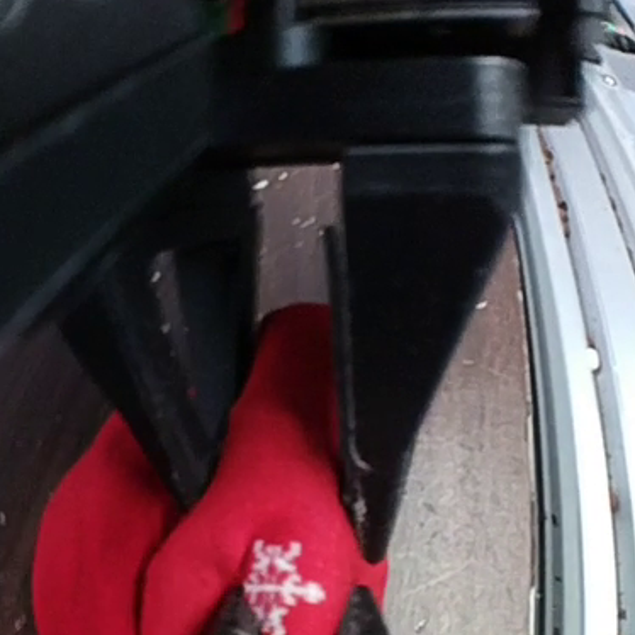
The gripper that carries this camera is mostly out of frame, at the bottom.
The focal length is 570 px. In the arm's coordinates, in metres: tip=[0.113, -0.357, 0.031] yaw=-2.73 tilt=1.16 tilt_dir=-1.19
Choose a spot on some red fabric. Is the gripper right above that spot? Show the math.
Red fabric: pixel (129, 586)
Going straight down, the gripper lands at: (299, 610)
Offset right in the picture ≈ -0.032 m
Offset up in the picture ≈ 0.003 m
Picture right, in the arm's axes = (cos(yaw), sin(yaw)) = (cos(-2.73), sin(-2.73)) = (-0.916, -0.400)
Picture up, in the arm's axes = (-sin(yaw), cos(yaw)) = (0.400, -0.916)
Move = offset right × picture right + offset up × picture up = -0.032 × (-0.916, -0.400) + 0.003 × (0.400, -0.916) = (0.031, 0.010) m
Goal = tip + move = (0.113, -0.357) + (0.031, 0.010) = (0.144, -0.347) m
Distance to move = √(0.031² + 0.010²) = 0.033 m
Lined up (within 0.02 m)? 0.033 ≥ 0.02, so no
